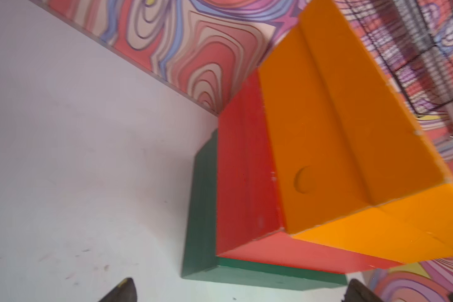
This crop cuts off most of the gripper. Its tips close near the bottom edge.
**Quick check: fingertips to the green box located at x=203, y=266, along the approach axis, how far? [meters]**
Around 0.146 m forward.

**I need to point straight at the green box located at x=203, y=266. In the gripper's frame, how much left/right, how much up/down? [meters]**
In the gripper frame, pointing the fingers straight at the green box located at x=203, y=266 calls for a shift of 0.046 m to the left and 0.157 m down.

